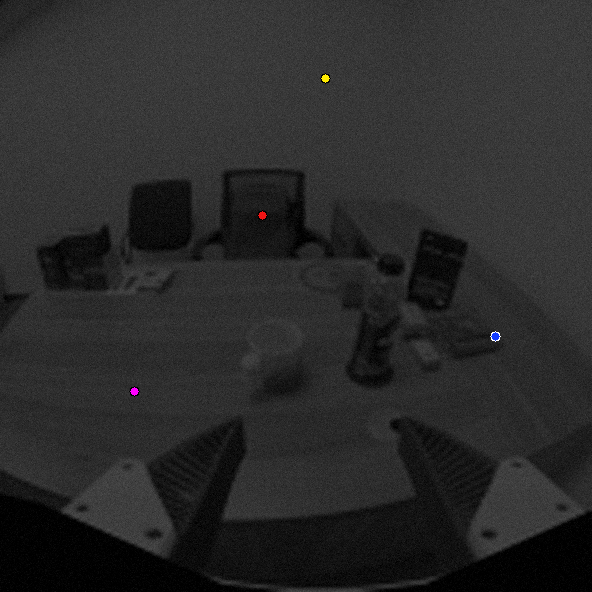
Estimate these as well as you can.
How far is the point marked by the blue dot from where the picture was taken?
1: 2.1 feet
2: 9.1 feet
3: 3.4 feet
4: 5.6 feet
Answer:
1: 2.1 feet
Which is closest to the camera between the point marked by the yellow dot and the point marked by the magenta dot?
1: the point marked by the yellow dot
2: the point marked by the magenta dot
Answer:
2: the point marked by the magenta dot
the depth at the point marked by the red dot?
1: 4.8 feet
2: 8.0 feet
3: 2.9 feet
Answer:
1: 4.8 feet
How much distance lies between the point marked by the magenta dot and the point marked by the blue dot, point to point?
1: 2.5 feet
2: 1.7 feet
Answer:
1: 2.5 feet
